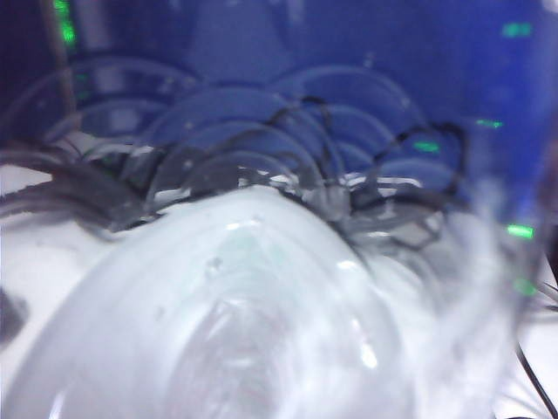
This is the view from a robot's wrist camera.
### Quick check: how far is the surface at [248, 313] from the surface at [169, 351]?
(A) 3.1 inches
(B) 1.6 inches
B

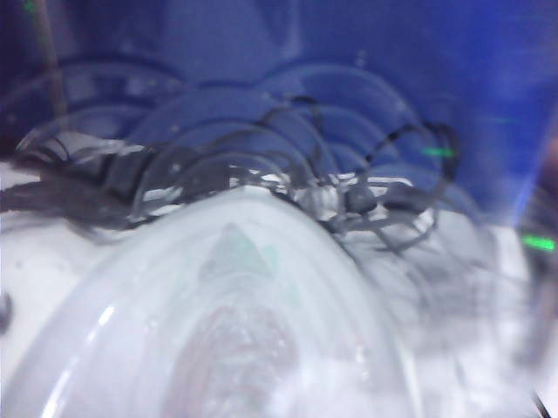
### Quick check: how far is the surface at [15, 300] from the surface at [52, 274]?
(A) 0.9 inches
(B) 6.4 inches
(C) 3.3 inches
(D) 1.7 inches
A

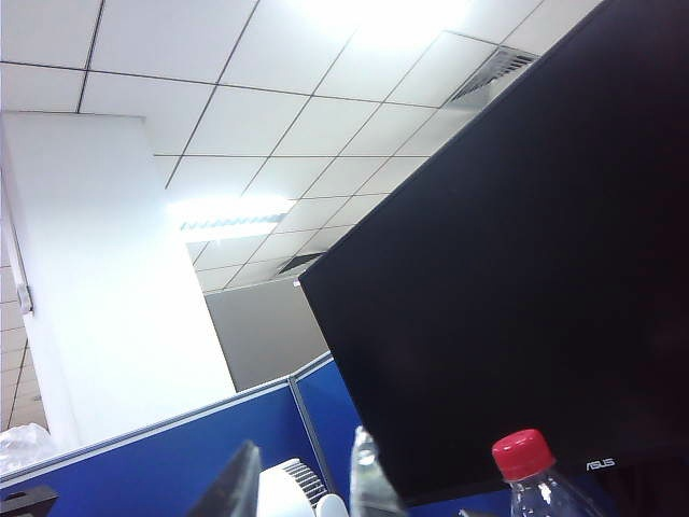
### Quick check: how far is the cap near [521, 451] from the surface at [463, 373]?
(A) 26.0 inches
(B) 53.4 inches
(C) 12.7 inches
C

